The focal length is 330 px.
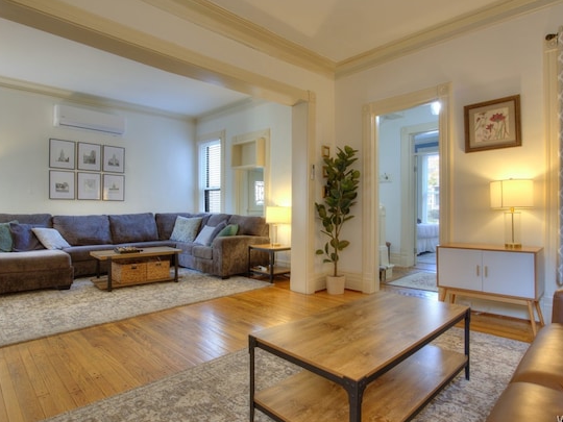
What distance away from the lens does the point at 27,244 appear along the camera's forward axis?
4.78 meters

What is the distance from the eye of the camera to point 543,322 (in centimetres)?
275

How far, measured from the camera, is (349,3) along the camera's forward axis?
307 cm

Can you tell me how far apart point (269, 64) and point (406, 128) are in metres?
3.09

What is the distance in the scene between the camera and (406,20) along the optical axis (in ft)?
11.0

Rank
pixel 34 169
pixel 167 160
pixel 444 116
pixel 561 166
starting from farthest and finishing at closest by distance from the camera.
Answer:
pixel 167 160 > pixel 34 169 > pixel 444 116 > pixel 561 166

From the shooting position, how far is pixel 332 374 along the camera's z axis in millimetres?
1274

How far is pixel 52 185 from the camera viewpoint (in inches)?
221

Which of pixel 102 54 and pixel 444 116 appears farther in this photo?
pixel 102 54

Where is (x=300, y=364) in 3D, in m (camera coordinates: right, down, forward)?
(0.08, 0.65, 1.41)

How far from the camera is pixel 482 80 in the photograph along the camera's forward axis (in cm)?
323

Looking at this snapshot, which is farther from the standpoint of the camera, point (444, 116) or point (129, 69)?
point (129, 69)

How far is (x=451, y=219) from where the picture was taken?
3.44m

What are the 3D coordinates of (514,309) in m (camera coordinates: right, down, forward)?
(2.21, 0.94, 3.13)

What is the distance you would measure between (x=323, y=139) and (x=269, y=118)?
1734 millimetres

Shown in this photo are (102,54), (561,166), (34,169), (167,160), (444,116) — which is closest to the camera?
(561,166)

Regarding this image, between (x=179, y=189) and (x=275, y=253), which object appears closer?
(x=275, y=253)

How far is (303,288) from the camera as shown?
422 cm

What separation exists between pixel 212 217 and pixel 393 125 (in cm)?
372

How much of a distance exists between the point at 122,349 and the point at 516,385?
2.49 meters

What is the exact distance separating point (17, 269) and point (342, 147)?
168 inches

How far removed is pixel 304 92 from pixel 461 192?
2.14 meters

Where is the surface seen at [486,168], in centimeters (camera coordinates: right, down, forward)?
(199, -41, 322)
